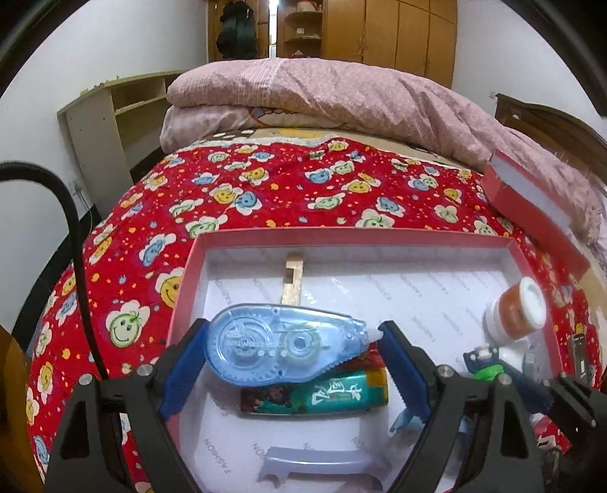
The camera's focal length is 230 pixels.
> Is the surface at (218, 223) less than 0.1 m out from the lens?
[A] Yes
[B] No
[B] No
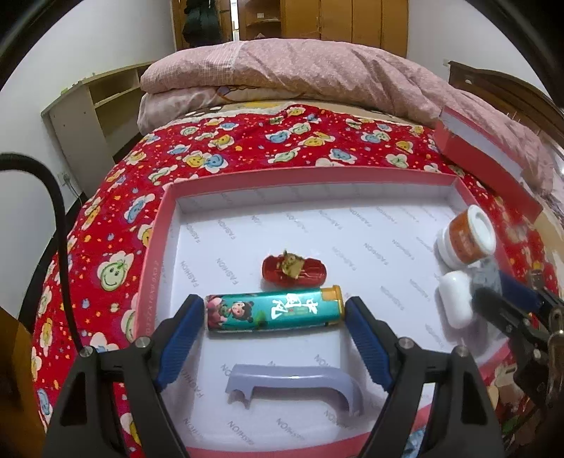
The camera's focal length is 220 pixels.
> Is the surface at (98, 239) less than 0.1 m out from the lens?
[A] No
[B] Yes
[A] No
